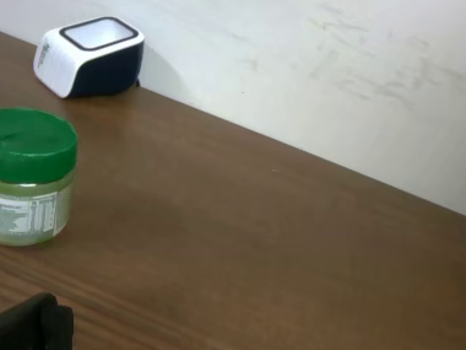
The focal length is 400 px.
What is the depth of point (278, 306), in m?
0.338
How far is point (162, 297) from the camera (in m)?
0.303
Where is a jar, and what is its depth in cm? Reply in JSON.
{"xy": [23, 139], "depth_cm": 26.7}
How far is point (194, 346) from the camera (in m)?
0.277
